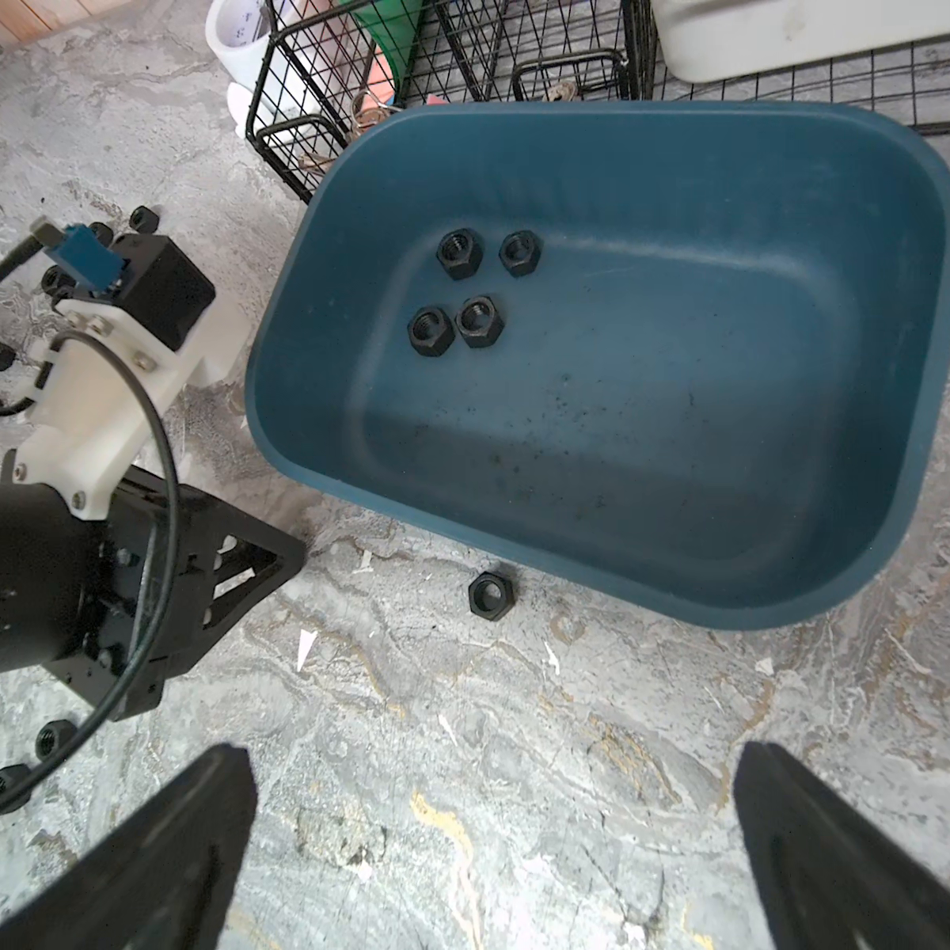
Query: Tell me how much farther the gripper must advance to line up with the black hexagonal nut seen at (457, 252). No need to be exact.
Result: 10 inches
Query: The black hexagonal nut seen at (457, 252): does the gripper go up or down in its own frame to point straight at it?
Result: up
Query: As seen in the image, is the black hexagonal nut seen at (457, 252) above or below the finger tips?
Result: above
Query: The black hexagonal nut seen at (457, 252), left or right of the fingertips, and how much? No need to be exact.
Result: left by 1 inch
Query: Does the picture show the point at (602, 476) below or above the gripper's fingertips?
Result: above
